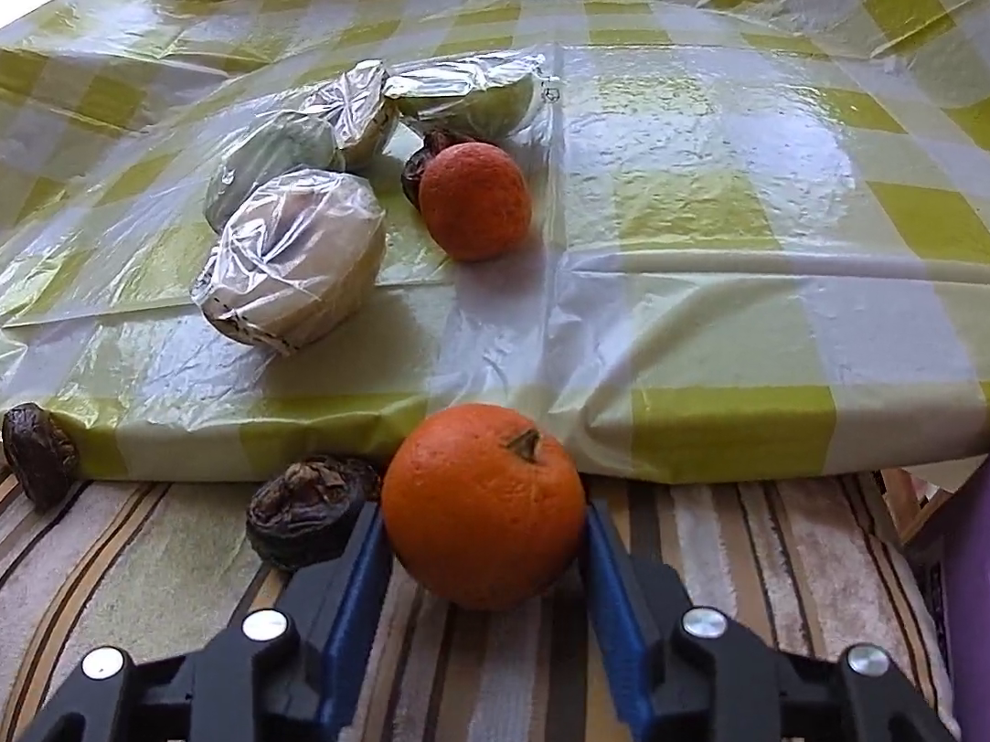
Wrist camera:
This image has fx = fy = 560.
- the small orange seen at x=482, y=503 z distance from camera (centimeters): 10.3
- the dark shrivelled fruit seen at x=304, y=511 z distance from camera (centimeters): 13.1
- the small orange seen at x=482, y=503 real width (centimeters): 4.0
